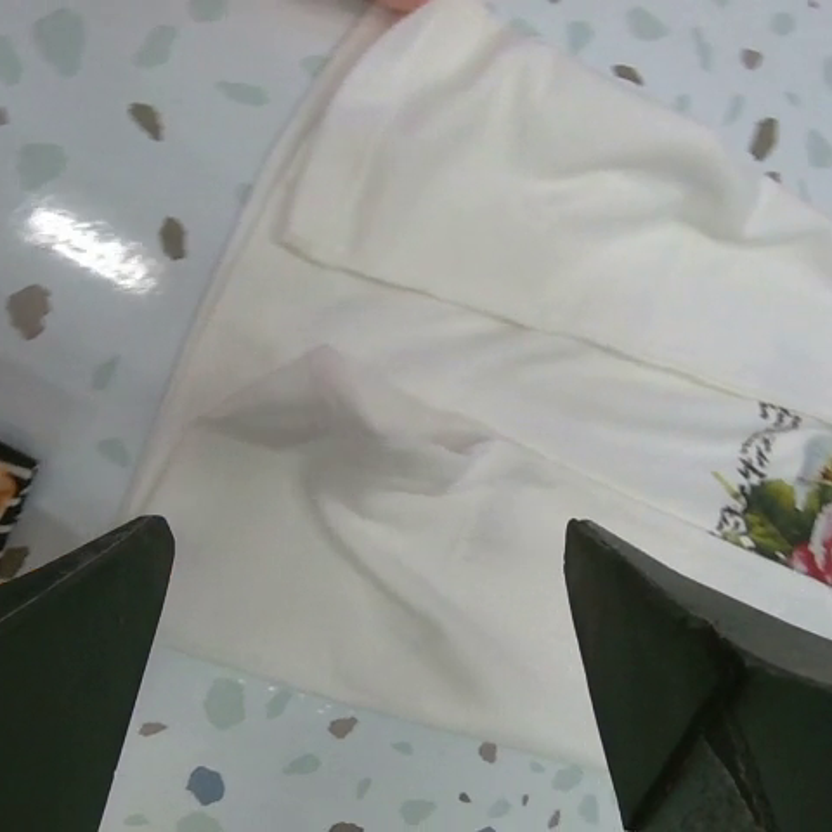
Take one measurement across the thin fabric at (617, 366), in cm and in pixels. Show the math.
Real span ≈ 26.9 cm
Opposite edges: (480, 735), (706, 132)
Span in pixels = √((706 - 480)² + (735 - 132)²) = 644 px
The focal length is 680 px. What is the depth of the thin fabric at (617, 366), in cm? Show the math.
Distance = focal length · real span / span in pixels = 680 · 26.9 / 644 = 28.4 cm
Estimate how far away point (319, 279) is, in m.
0.237
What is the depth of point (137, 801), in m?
0.235
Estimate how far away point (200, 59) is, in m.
0.218
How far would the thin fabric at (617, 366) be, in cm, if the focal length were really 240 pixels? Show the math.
Distance = focal length · real span / span in pixels = 240 · 26.9 / 644 = 10.0 cm
